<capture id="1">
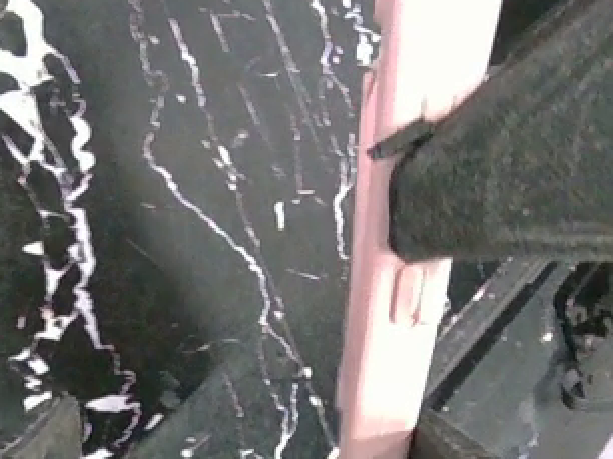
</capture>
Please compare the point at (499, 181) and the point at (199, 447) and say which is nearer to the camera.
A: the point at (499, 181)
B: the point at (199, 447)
A: the point at (499, 181)
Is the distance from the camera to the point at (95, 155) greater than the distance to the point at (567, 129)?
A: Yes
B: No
A: Yes
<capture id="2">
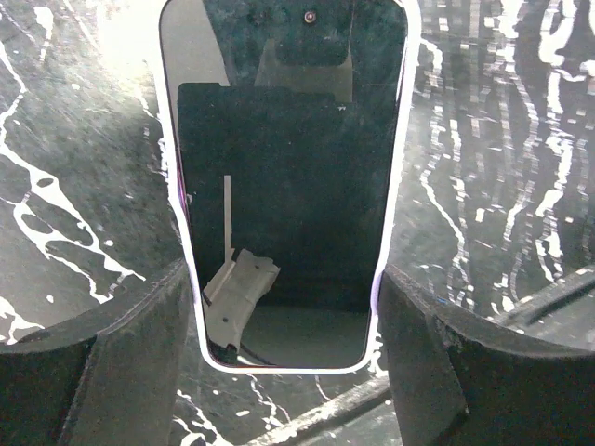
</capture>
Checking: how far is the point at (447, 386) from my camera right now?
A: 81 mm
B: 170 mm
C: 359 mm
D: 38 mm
A: 81 mm
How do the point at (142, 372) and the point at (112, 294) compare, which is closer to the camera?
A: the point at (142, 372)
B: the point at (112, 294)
A: the point at (142, 372)
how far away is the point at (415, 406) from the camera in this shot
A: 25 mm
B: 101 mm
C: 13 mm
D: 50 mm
B: 101 mm
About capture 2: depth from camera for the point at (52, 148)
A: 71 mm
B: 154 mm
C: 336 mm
B: 154 mm
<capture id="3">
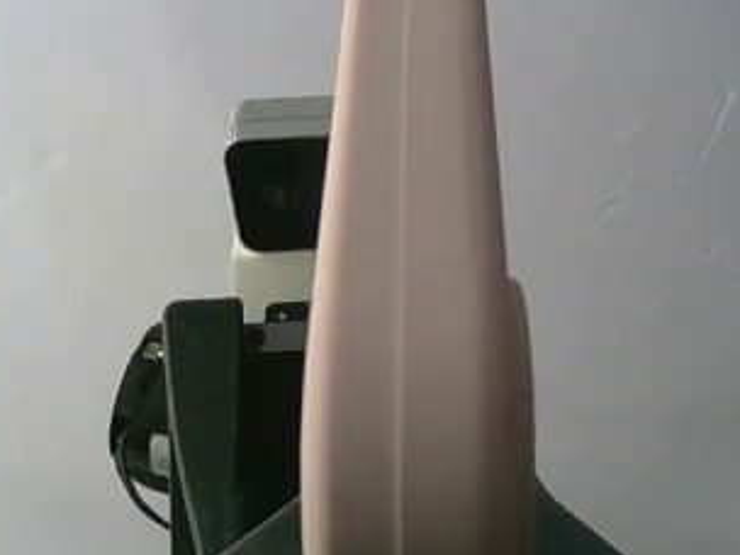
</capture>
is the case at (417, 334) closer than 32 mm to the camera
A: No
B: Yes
A: No
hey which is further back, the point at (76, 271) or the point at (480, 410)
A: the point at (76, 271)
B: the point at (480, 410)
A: the point at (76, 271)
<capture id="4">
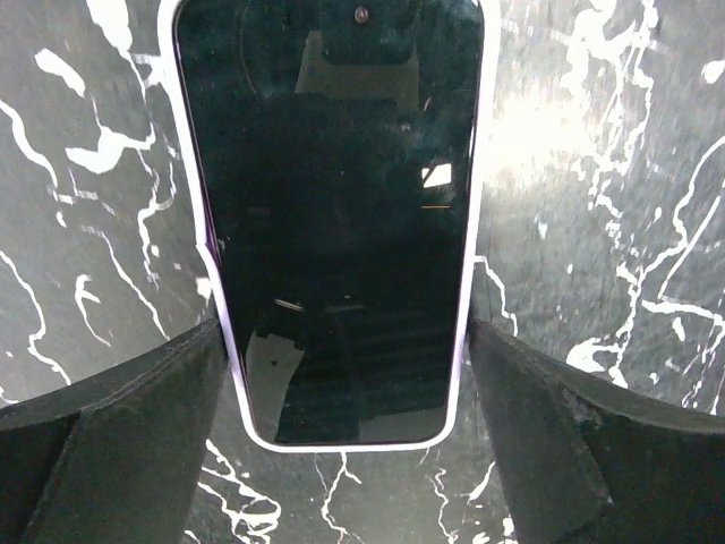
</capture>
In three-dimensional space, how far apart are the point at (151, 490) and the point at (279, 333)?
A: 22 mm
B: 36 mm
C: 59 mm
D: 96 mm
C: 59 mm
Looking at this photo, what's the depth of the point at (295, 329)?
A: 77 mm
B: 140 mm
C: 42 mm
B: 140 mm
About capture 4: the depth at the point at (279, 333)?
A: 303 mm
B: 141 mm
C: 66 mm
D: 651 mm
B: 141 mm
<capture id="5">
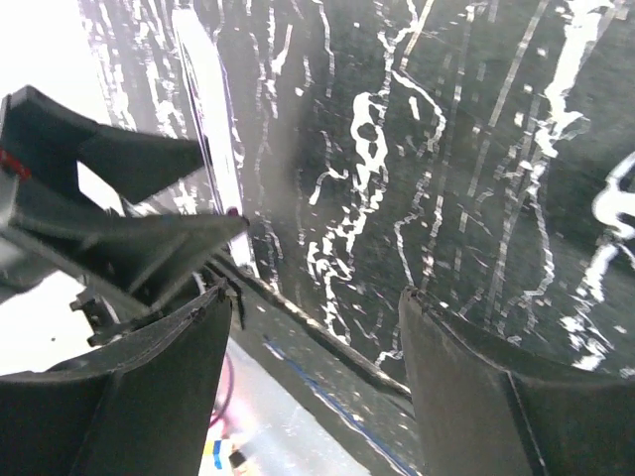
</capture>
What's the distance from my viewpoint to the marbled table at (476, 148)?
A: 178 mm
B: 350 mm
A: 178 mm
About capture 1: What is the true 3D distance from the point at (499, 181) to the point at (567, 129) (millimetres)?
10 mm.
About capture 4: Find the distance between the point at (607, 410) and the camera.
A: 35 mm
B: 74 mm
B: 74 mm
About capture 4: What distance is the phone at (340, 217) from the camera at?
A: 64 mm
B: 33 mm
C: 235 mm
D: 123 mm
D: 123 mm
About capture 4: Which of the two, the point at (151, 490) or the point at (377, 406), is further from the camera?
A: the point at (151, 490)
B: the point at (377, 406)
B: the point at (377, 406)
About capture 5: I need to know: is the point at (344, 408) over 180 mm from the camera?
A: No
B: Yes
B: Yes
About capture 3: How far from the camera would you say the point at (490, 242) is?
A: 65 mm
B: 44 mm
A: 65 mm
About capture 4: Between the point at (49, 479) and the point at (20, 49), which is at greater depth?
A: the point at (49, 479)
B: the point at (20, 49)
B: the point at (20, 49)
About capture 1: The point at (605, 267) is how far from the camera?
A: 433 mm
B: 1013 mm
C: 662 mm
A: 433 mm
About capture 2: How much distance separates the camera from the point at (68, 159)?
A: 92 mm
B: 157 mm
B: 157 mm
